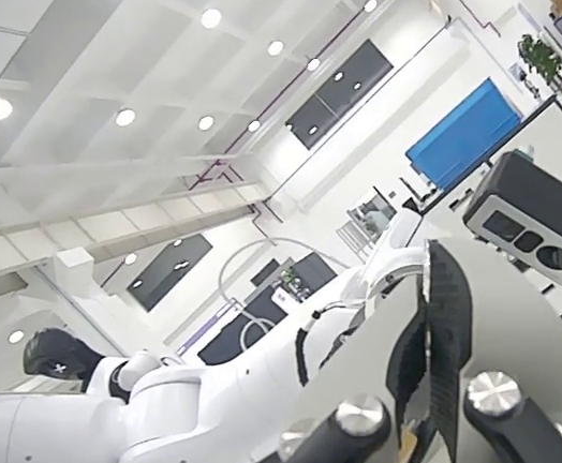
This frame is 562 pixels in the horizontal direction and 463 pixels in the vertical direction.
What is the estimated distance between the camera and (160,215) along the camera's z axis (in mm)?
6552

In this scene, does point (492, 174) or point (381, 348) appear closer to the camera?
point (381, 348)

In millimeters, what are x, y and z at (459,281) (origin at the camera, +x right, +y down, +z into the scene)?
(37, 10, 102)

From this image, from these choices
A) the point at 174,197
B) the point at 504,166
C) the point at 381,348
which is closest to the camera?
the point at 381,348

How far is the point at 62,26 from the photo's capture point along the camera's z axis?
412.8 cm

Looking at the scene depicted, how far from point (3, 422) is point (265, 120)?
625.3cm

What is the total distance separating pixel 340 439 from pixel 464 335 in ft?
0.108

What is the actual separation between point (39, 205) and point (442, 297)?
6.032 metres

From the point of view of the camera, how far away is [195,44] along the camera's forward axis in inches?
212.32

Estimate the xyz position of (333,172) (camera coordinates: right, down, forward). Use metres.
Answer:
(0.647, -0.715, 6.165)

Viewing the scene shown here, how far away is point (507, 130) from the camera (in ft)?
6.647

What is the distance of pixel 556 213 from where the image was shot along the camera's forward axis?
0.208 meters

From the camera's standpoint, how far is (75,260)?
579.6 centimetres

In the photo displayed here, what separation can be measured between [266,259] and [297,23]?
277.6 centimetres

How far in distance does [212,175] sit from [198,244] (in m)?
0.902

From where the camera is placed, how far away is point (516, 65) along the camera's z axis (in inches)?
230.12

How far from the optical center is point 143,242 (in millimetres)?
6397

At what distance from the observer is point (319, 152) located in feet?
20.444

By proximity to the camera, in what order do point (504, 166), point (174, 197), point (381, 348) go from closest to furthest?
point (381, 348)
point (504, 166)
point (174, 197)

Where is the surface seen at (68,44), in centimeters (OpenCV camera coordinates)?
(-153.0, -137.8, 427.2)

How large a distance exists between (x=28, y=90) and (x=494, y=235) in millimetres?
4748

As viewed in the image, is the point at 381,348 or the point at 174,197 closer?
the point at 381,348
